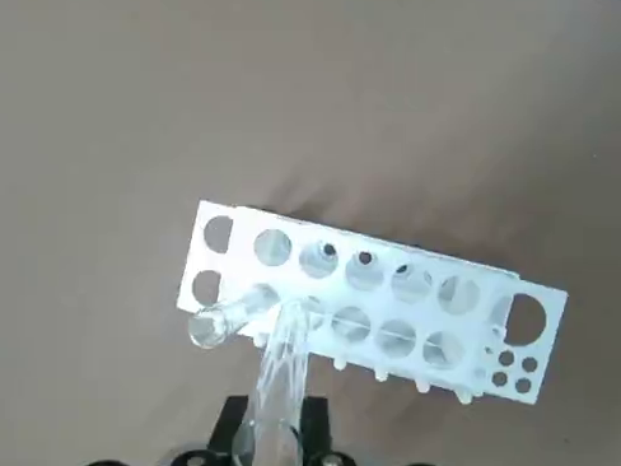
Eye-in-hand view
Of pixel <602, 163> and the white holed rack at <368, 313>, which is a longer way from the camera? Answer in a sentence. Looking at pixel <602, 163> and the white holed rack at <368, 313>, the one further back is pixel <602, 163>.
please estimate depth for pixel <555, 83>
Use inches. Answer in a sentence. Measured from the camera, pixel <555, 83> is 14.6 in away.
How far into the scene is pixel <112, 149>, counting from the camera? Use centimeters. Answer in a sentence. Pixel <112, 149> lies at roughly 40.6 cm from the camera.
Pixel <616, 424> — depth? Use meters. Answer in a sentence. Pixel <616, 424> has a depth from the camera of 0.371 m.
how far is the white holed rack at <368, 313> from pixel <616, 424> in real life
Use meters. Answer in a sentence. The distance of pixel <616, 424> from the white holed rack at <368, 313> is about 0.239 m.
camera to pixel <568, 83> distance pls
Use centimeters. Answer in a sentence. The range from the camera to pixel <568, 83> is 37.1 cm.
